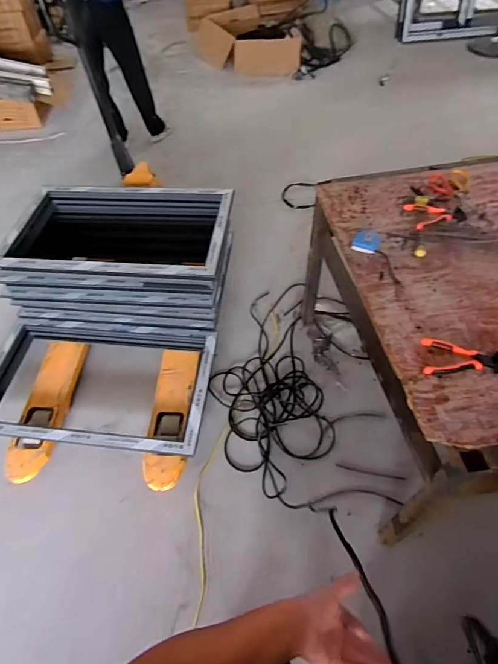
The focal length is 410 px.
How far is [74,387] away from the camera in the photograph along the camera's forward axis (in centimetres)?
175.2

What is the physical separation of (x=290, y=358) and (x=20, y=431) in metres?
1.110

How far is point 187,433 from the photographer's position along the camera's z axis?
4.827ft

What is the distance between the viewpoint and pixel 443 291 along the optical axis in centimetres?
106.2

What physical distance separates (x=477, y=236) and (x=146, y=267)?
3.605ft

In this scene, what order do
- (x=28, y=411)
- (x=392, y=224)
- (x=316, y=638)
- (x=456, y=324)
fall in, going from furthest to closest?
(x=28, y=411) > (x=392, y=224) > (x=456, y=324) > (x=316, y=638)

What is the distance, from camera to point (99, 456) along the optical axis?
1.565 meters

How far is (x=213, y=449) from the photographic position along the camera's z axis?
5.288 feet

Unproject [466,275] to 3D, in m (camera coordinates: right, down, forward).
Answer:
(0.567, -0.149, 1.100)

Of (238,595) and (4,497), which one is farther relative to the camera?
(4,497)

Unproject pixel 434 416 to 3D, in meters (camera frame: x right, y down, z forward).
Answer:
(0.372, 0.168, 0.850)

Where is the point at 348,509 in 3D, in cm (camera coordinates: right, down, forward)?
(34.1, 60.7, 144.7)

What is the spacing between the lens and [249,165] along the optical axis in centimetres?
254.8

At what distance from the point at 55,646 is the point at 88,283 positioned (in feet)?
4.121

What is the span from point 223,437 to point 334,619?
43.68 inches

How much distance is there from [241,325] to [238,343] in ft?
0.285

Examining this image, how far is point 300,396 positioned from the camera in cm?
171.0

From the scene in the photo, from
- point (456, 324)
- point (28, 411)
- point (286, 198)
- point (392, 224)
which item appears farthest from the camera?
point (286, 198)

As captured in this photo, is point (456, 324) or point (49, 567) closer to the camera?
point (456, 324)

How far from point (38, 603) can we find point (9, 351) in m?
0.956

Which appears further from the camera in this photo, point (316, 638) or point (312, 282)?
point (312, 282)

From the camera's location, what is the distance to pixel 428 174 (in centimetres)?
138.4

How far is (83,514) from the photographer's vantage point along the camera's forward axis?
1.517m
